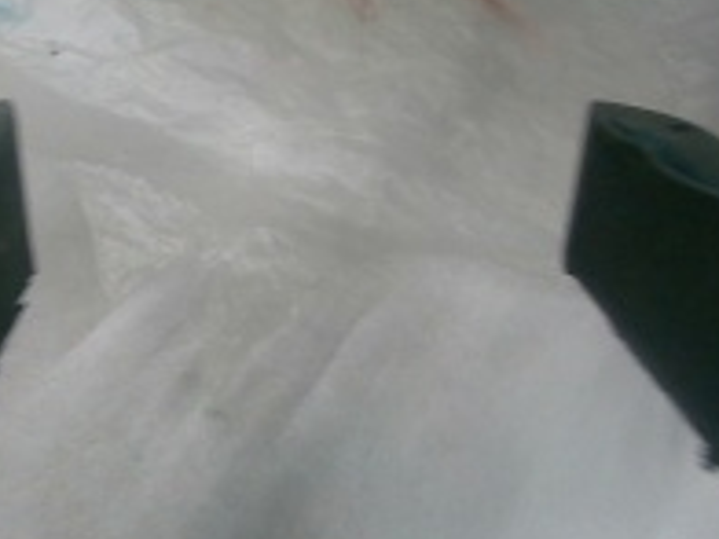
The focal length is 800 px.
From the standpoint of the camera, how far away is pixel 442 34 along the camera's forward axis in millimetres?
239

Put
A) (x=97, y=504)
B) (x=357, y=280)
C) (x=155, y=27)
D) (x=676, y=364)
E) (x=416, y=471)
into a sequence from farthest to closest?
1. (x=155, y=27)
2. (x=357, y=280)
3. (x=416, y=471)
4. (x=97, y=504)
5. (x=676, y=364)

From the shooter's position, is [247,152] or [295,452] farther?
[247,152]

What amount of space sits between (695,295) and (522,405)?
0.286 ft

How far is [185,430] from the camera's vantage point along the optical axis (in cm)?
15.0

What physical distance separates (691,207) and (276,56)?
0.15m

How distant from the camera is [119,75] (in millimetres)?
196

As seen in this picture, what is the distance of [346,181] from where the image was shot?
0.20 meters

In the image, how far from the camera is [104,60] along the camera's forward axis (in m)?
0.20

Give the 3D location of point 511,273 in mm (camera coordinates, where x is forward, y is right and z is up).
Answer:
(193, 35, 0)

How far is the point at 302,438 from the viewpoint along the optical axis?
0.16 metres

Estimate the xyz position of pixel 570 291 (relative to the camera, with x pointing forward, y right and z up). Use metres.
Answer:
(0.194, 0.048, -0.005)

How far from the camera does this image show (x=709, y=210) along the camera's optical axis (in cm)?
8.7

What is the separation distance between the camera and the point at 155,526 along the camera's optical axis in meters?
0.14

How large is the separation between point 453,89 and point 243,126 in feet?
0.21

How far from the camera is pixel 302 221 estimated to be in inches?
7.30

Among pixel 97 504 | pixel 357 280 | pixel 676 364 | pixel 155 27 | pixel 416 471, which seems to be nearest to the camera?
pixel 676 364

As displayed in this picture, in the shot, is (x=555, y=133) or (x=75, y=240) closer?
(x=75, y=240)

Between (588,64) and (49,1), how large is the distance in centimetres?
16.1

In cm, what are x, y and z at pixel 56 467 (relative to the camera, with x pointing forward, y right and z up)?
(14.0, -5.4, -3.6)

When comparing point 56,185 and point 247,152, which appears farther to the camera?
point 247,152

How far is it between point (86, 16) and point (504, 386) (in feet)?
0.47

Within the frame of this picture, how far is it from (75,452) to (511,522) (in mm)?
82
